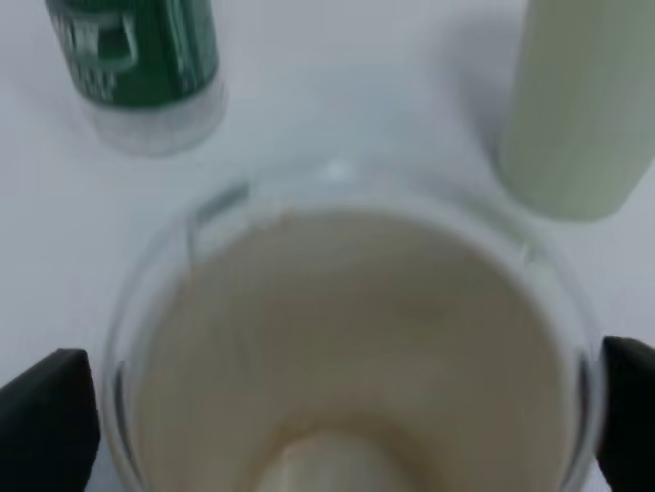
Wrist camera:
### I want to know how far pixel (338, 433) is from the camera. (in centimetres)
18.2

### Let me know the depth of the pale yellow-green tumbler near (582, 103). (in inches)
8.0

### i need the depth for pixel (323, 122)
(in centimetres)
27.2

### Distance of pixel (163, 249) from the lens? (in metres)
0.224

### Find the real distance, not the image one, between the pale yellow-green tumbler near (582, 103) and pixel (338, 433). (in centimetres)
12.9

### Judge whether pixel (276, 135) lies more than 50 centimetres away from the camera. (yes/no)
No

